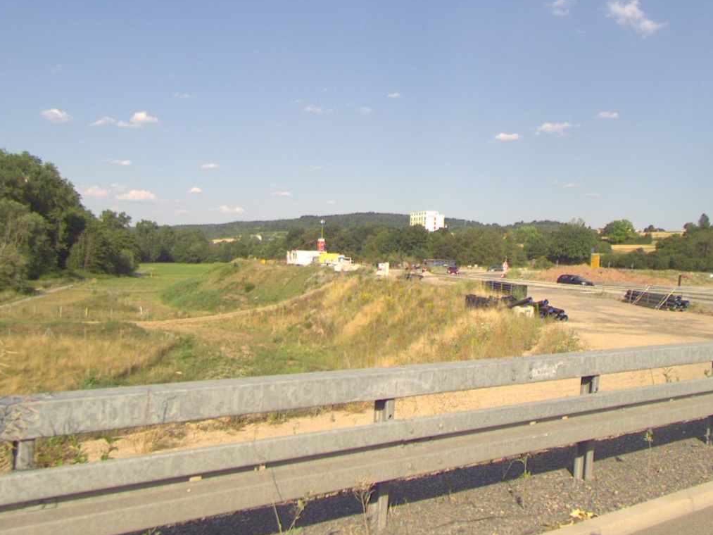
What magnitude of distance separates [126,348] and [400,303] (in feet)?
82.9

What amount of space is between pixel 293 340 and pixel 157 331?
1638 cm

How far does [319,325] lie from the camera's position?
71021mm

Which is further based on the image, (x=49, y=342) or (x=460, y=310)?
(x=49, y=342)

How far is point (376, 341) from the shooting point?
57195 millimetres

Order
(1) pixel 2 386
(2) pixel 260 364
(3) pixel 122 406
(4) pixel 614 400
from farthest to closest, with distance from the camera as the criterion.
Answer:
(2) pixel 260 364
(1) pixel 2 386
(3) pixel 122 406
(4) pixel 614 400

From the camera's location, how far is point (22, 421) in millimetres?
27799

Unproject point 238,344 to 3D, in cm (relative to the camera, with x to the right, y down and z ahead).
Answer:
(-1138, 715, 6662)

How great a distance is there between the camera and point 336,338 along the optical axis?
69349mm

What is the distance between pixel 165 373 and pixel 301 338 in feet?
70.0

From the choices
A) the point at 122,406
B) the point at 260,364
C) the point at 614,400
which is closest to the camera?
the point at 614,400

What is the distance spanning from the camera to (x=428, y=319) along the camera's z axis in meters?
51.6

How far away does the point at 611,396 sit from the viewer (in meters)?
12.6

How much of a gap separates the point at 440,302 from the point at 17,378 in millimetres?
31173

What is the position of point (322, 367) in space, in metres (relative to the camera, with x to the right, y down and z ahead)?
(-2.58, 7.17, 51.57)

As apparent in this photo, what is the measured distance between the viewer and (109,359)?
54788 mm

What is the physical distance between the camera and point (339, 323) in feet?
240

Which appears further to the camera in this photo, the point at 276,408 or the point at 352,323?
the point at 352,323

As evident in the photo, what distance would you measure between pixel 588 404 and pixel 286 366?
1859 inches

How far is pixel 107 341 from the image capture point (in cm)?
6384

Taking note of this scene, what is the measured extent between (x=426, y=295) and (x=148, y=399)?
3247cm

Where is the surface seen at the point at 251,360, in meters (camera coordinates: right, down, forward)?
(-9.05, 7.70, 60.00)

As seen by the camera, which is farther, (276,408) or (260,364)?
(260,364)
